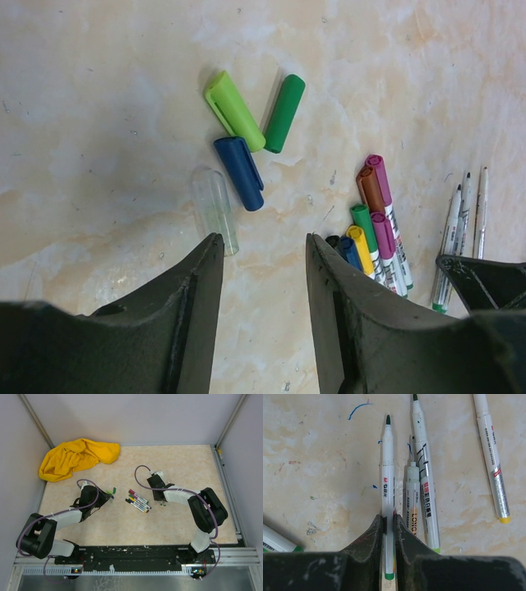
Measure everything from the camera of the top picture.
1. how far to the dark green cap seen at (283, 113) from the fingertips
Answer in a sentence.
The separation between the fingertips and the dark green cap seen at (283, 113) measures 7.7 centimeters.
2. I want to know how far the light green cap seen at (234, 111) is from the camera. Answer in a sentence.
Seen from the camera, the light green cap seen at (234, 111) lies at a depth of 16.7 centimeters.
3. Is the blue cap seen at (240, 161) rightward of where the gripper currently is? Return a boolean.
False
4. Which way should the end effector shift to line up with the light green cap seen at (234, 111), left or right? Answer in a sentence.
With respect to the fingers, the light green cap seen at (234, 111) is located on the left.
